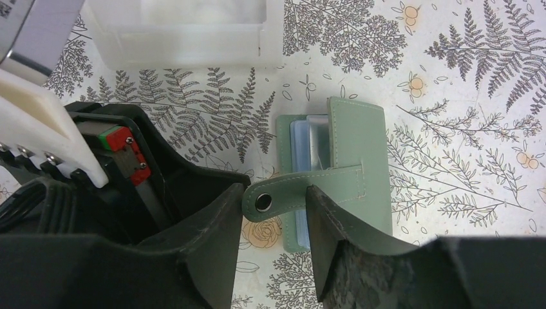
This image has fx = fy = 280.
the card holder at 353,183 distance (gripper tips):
0.054 m
